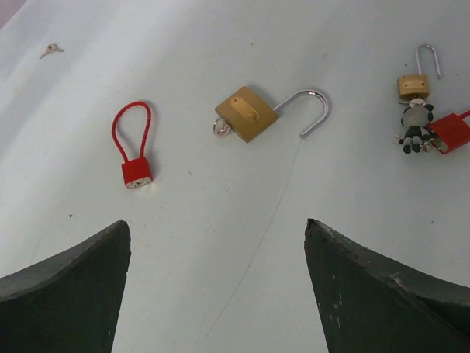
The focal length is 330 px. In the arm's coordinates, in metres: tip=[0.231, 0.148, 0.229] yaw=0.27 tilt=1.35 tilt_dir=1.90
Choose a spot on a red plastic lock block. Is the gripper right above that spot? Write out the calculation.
Red plastic lock block: at (451, 129)
Going straight down, the gripper lands at: (272, 296)
Gap right in the image ≈ 0.197 m
Gap up in the image ≈ 0.153 m
Image right, in the arm's axes = (cos(yaw), sin(yaw)) = (cos(0.27), sin(0.27)) = (0.964, 0.267)
Image up, in the arm's axes = (-sin(yaw), cos(yaw)) = (-0.267, 0.964)
Move = gap right × image right + gap up × image up = 0.197 × (0.964, 0.267) + 0.153 × (-0.267, 0.964) = (0.149, 0.200) m
New position = tip + move = (0.231, 0.148) + (0.149, 0.200) = (0.380, 0.348) m
Distance to move = √(0.149² + 0.200²) = 0.249 m
Lined up (within 0.02 m)? 0.249 ≥ 0.02, so no
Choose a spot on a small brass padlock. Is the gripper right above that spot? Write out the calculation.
Small brass padlock: at (248, 115)
Going straight down, the gripper lands at: (272, 296)
Gap right in the image ≈ -0.013 m
Gap up in the image ≈ 0.209 m
Image right, in the arm's axes = (cos(yaw), sin(yaw)) = (cos(0.27), sin(0.27)) = (0.964, 0.267)
Image up, in the arm's axes = (-sin(yaw), cos(yaw)) = (-0.267, 0.964)
Move = gap right × image right + gap up × image up = -0.013 × (0.964, 0.267) + 0.209 × (-0.267, 0.964) = (-0.068, 0.198) m
New position = tip + move = (0.231, 0.148) + (-0.068, 0.198) = (0.163, 0.346) m
Distance to move = √((-0.068)² + 0.198²) = 0.209 m
Lined up (within 0.02 m)? 0.209 ≥ 0.02, so no
